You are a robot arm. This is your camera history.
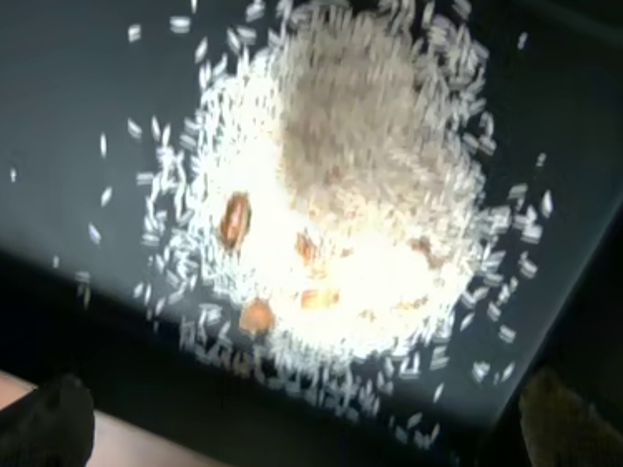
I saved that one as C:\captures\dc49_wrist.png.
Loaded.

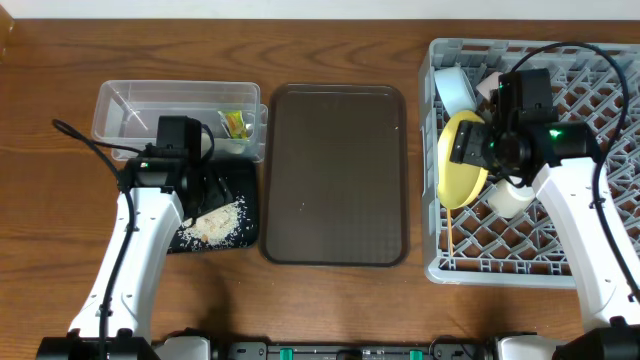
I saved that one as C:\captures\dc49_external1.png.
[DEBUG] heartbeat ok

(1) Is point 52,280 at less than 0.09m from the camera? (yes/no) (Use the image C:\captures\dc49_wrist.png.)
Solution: No
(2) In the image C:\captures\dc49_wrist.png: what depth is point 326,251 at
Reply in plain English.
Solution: It's roughly 0.190m from the lens.
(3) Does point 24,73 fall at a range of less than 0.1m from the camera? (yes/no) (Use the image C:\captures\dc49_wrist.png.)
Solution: No
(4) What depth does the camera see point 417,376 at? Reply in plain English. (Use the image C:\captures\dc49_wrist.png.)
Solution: Maybe 0.212m.
